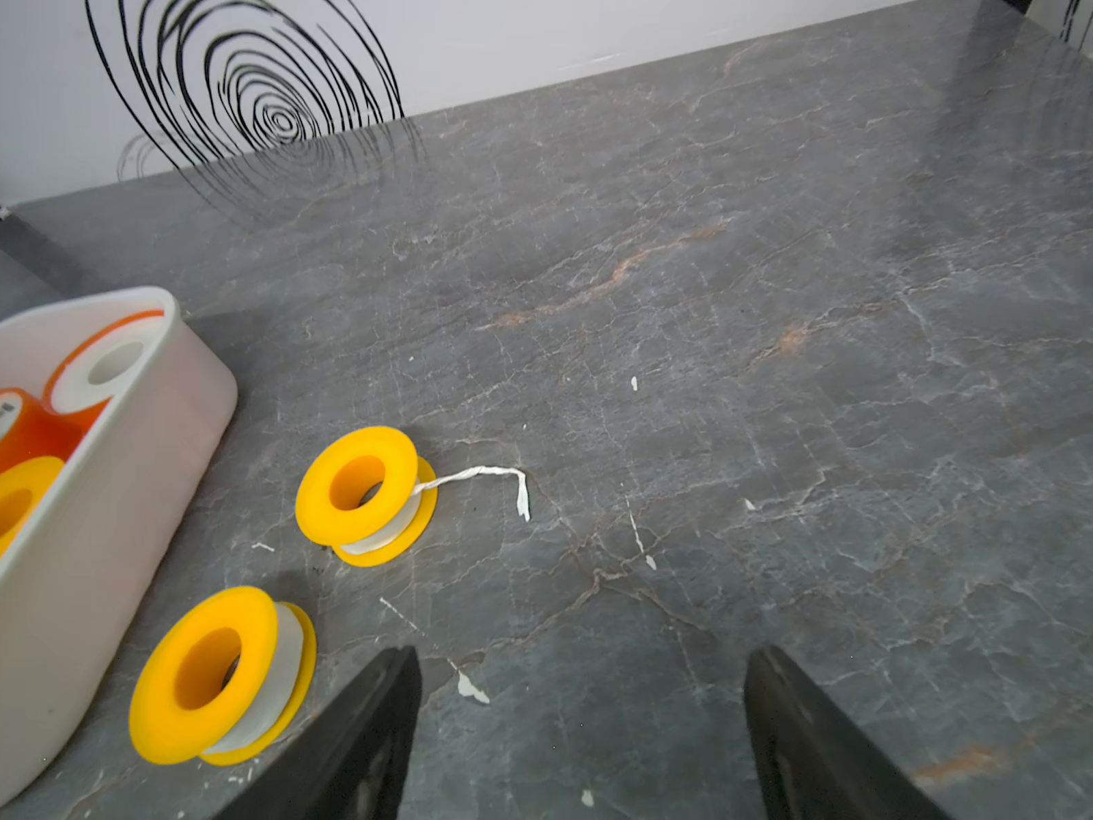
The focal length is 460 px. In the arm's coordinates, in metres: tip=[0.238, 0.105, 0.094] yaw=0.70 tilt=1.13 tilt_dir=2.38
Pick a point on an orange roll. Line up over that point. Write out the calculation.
Orange roll: at (95, 374)
Going straight down, the gripper lands at: (637, 718)
Offset right in the image ≈ -0.287 m
Offset up in the image ≈ 0.149 m
Image right, in the arm's axes = (cos(yaw), sin(yaw)) = (cos(0.70), sin(0.70)) = (0.765, 0.644)
Image up, in the arm's axes = (-sin(yaw), cos(yaw)) = (-0.644, 0.765)
Move = offset right × image right + offset up × image up = -0.287 × (0.765, 0.644) + 0.149 × (-0.644, 0.765) = (-0.316, -0.071) m
Goal = tip + move = (0.238, 0.105) + (-0.316, -0.071) = (-0.078, 0.034) m
Distance to move = √((-0.316)² + (-0.071)²) = 0.324 m
Already lined up (within 0.02 m)? 0.324 ≥ 0.02, so no
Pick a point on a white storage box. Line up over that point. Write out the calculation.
White storage box: at (44, 593)
Going straight down, the gripper lands at: (637, 718)
Offset right in the image ≈ -0.227 m
Offset up in the image ≈ 0.036 m
Image right, in the arm's axes = (cos(yaw), sin(yaw)) = (cos(0.70), sin(0.70)) = (0.765, 0.644)
Image up, in the arm's axes = (-sin(yaw), cos(yaw)) = (-0.644, 0.765)
Move = offset right × image right + offset up × image up = -0.227 × (0.765, 0.644) + 0.036 × (-0.644, 0.765) = (-0.197, -0.119) m
Goal = tip + move = (0.238, 0.105) + (-0.197, -0.119) = (0.041, -0.014) m
Distance to move = √((-0.197)² + (-0.119)²) = 0.230 m
Already lined up (within 0.02 m)? 0.230 ≥ 0.02, so no
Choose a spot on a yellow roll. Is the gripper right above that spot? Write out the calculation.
Yellow roll: at (259, 667)
Going straight down, the gripper lands at: (637, 718)
Offset right in the image ≈ -0.138 m
Offset up in the image ≈ 0.013 m
Image right, in the arm's axes = (cos(yaw), sin(yaw)) = (cos(0.70), sin(0.70)) = (0.765, 0.644)
Image up, in the arm's axes = (-sin(yaw), cos(yaw)) = (-0.644, 0.765)
Move = offset right × image right + offset up × image up = -0.138 × (0.765, 0.644) + 0.013 × (-0.644, 0.765) = (-0.114, -0.079) m
Goal = tip + move = (0.238, 0.105) + (-0.114, -0.079) = (0.124, 0.026) m
Distance to move = √((-0.114)² + (-0.079)²) = 0.139 m
Lined up (within 0.02 m)? 0.139 ≥ 0.02, so no
